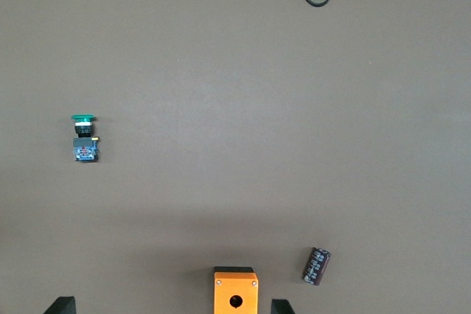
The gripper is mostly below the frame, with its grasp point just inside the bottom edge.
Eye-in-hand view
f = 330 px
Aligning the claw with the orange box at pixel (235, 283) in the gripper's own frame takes 7.5 cm to the right and 14.5 cm down.
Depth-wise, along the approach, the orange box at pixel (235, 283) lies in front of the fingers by 37.3 cm.
